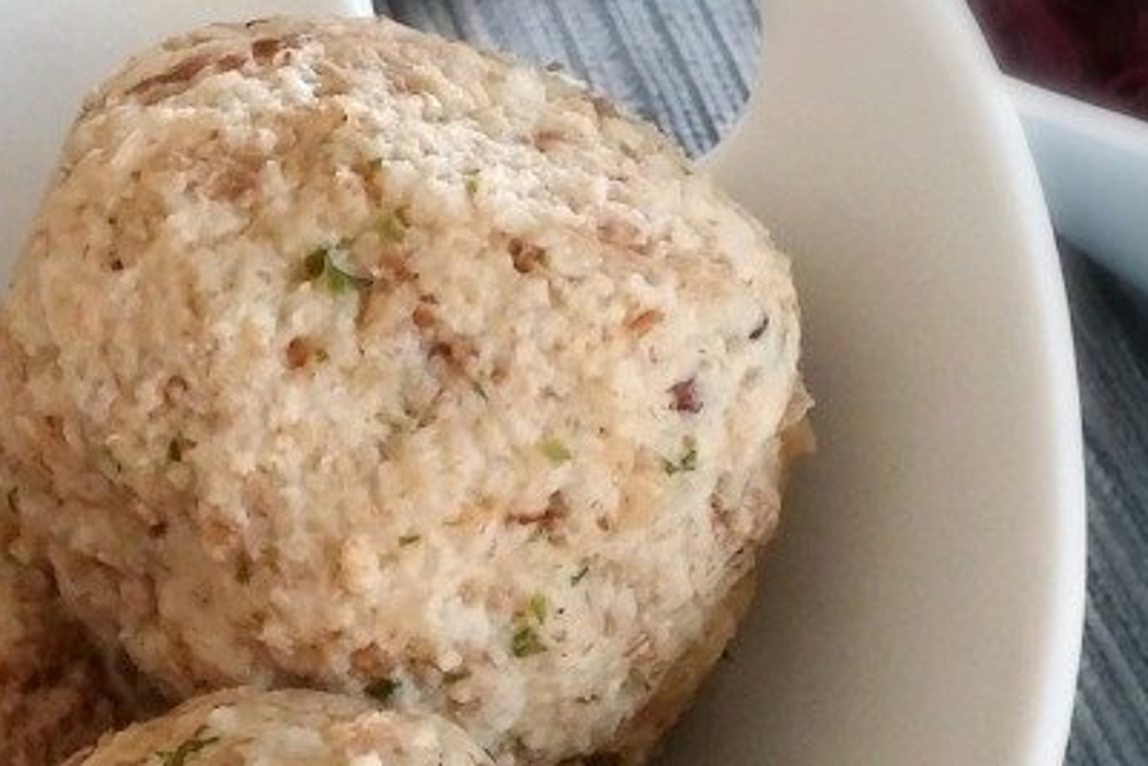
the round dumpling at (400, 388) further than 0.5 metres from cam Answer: Nope.
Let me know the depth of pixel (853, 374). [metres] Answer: 0.310
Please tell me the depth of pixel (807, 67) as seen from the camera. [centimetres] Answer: 32.4
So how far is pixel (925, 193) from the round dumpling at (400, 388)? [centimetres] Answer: 6.0
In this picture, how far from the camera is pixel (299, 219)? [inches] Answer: 11.0
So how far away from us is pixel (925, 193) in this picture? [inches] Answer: 12.2
